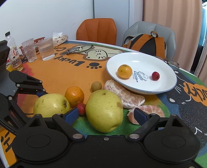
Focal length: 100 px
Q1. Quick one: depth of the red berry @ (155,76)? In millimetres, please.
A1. I'd say 247 mm.

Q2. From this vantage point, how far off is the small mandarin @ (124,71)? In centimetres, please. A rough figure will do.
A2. About 24 cm from the camera.

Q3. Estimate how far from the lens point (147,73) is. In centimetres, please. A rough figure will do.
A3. Estimated at 28 cm.

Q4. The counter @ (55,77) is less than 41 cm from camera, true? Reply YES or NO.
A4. YES

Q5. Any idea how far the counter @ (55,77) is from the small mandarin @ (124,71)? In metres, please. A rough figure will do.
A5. roughly 0.22 m

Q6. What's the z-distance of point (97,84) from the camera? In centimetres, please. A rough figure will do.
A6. I'd estimate 22 cm.

